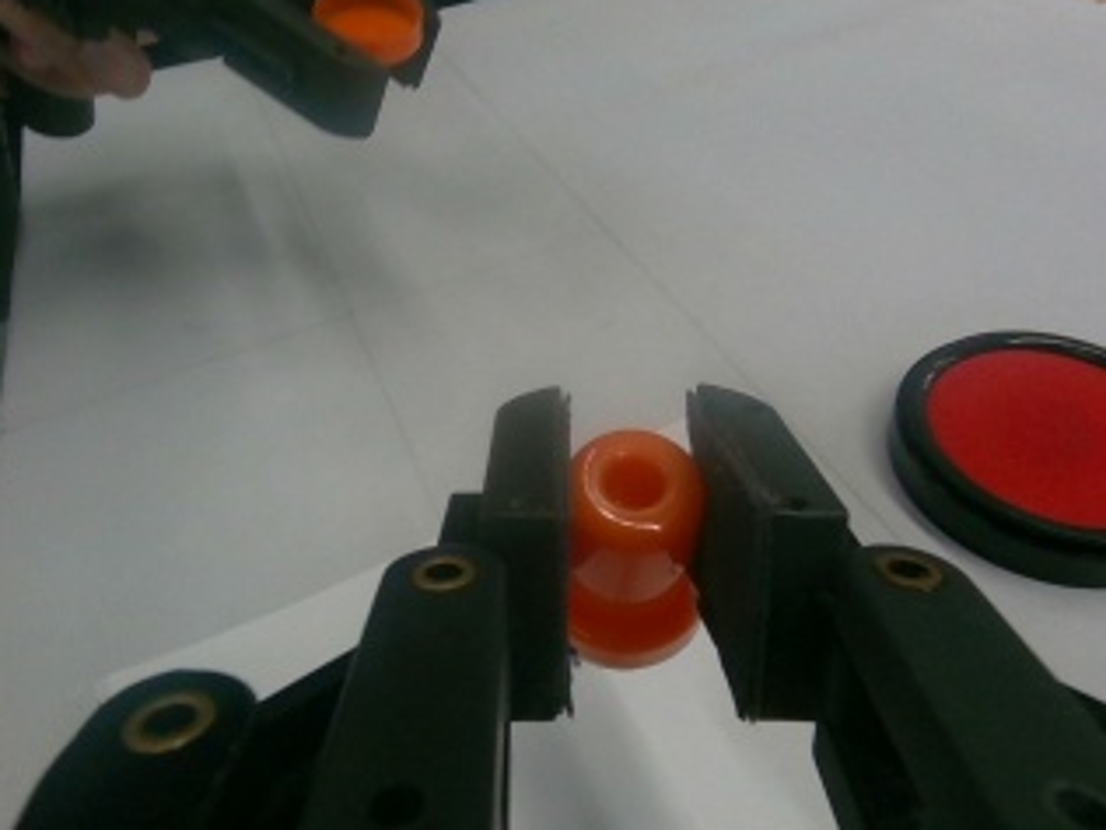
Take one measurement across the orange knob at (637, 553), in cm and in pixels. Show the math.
Actual size ≈ 2.8 cm
Edges: (637, 432), (637, 667)
Size in the image = 667 - 432 = 235 px
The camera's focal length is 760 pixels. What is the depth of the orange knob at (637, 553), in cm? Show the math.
Depth = focal length * actual size / size in the image = 760 * 2.8 / 235 = 9.1 cm
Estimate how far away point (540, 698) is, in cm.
7.3
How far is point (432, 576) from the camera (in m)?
0.064
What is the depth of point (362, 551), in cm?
18.2
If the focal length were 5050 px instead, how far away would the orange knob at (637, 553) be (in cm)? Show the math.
Depth = focal length * actual size / size in the image = 5050 * 2.8 / 235 = 60.2 cm
